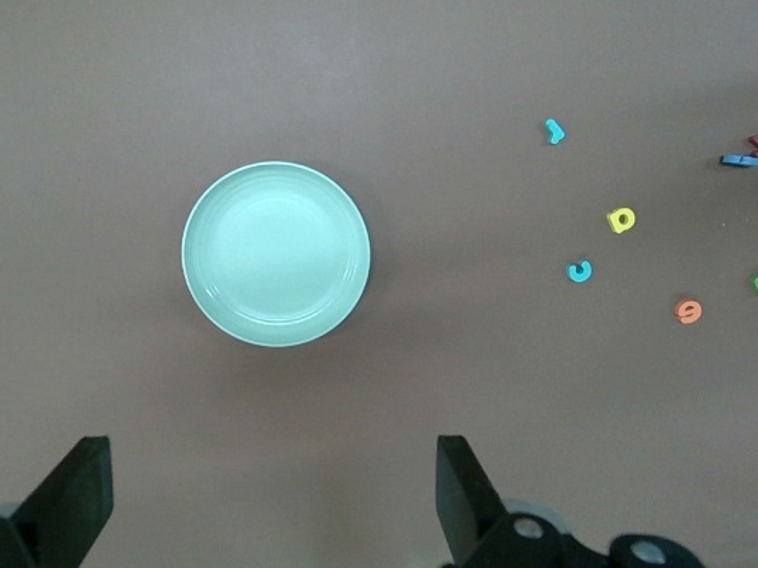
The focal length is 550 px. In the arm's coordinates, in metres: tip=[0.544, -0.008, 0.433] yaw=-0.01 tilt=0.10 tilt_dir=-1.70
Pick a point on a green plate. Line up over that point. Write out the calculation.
Green plate: pixel (275, 239)
Going straight down, the gripper lands at: (305, 220)
Error right in the picture ≈ -0.033 m
Error up in the picture ≈ -0.020 m
Picture right, in the arm's axes = (cos(yaw), sin(yaw)) = (cos(-0.01), sin(-0.01)) = (1.000, -0.010)
Picture up, in the arm's axes = (-sin(yaw), cos(yaw)) = (0.010, 1.000)
Move = error right × picture right + error up × picture up = -0.033 × (1.000, -0.010) + (-0.020) × (0.010, 1.000) = (-0.033, -0.020) m
Goal = tip + move = (0.544, -0.008) + (-0.033, -0.020) = (0.511, -0.028) m
Distance to move = √((-0.033)² + (-0.020)²) = 0.039 m
Lined up before moving (within 0.02 m)? 0.039 ≥ 0.02, so no
